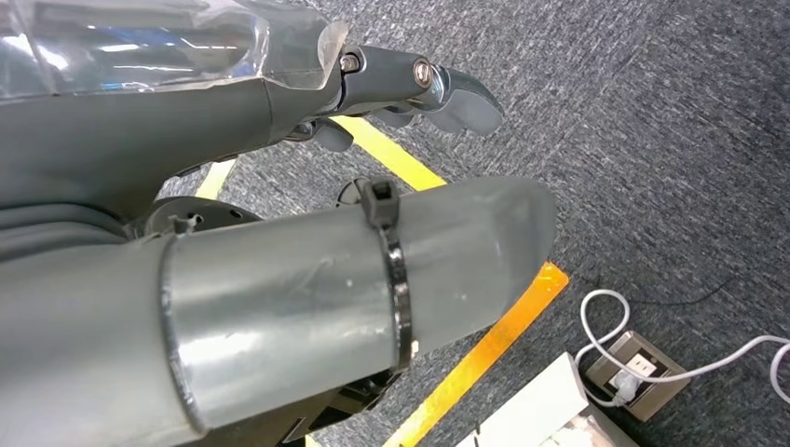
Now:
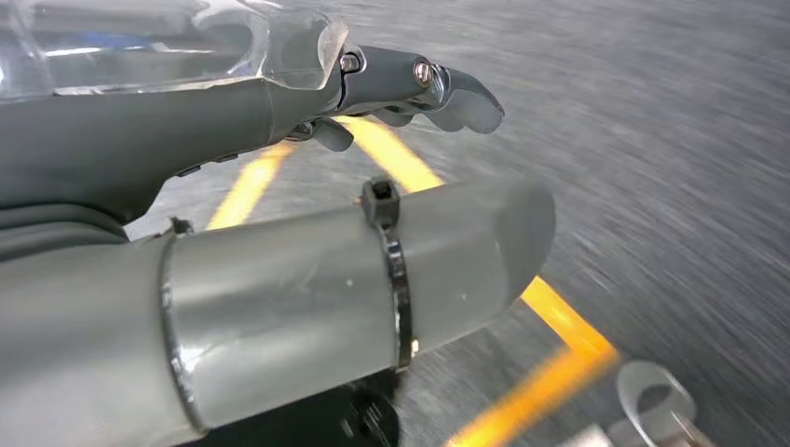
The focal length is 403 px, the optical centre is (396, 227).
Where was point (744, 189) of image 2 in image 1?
[661, 129]
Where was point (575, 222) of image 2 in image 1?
[527, 171]
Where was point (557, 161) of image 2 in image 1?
[508, 119]
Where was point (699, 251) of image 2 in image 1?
[630, 185]
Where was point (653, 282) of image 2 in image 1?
[596, 216]
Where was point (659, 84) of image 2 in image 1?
[587, 45]
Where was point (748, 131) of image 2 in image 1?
[659, 81]
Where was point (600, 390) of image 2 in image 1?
[561, 316]
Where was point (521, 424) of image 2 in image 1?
[496, 358]
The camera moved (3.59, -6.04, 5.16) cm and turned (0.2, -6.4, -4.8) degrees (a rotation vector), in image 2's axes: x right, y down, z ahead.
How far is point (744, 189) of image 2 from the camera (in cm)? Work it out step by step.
Match in image 1: (661, 129)
Lens distortion: small
Without the rotation = (661, 129) rotated by (-0.2, 6.4, 4.8) degrees = (739, 148)
Parallax in y = 148 - 189 = -41 px
Pixels from centre = 148 - 227 = -79 px
Depth = (focal length * move down - pixels from centre * move ahead) / parallax = (403 * (-6.04) - (-79) * 5.16) / (-41) = (-2434.12 - (-407.64)) / (-41) = -2026.48 / (-41) = 49.4 cm
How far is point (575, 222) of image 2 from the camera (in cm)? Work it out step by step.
Match in image 1: (527, 171)
Lens distortion: small
Without the rotation = (527, 171) rotated by (-0.2, 6.4, 4.8) degrees = (583, 184)
Parallax in y = 184 - 222 = -38 px
Pixels from centre = 184 - 227 = -43 px
Depth = (focal length * move down - pixels from centre * move ahead) / parallax = (403 * (-6.04) - (-43) * 5.16) / (-38) = (-2434.12 - (-221.88)) / (-38) = -2212.24 / (-38) = 58.2 cm
